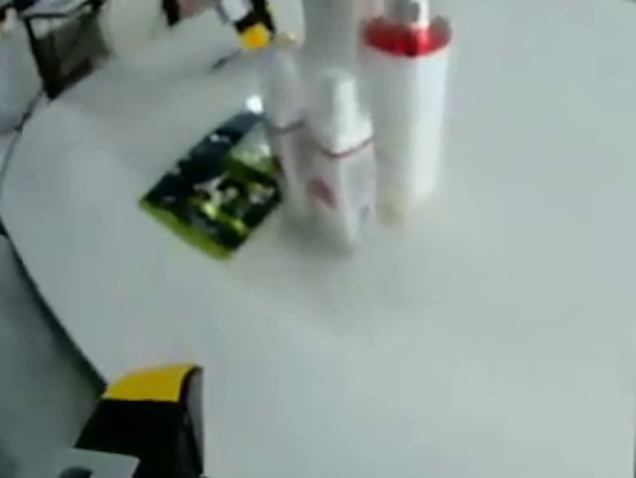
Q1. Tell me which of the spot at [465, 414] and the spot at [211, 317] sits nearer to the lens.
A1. The spot at [465, 414].

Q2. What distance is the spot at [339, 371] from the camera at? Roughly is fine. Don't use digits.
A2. Two hundred two millimetres.

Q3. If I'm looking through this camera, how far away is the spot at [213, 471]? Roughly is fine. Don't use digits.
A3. One hundred seventy-four millimetres.

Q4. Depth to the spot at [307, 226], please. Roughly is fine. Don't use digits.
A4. Two hundred sixty-five millimetres.

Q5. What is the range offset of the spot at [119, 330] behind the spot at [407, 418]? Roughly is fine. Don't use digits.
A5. Fifty-four millimetres.

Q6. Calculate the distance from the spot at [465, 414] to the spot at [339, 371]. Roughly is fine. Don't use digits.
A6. Sixty-eight millimetres.

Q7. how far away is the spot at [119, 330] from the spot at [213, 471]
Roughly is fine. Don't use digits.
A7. One hundred ten millimetres.

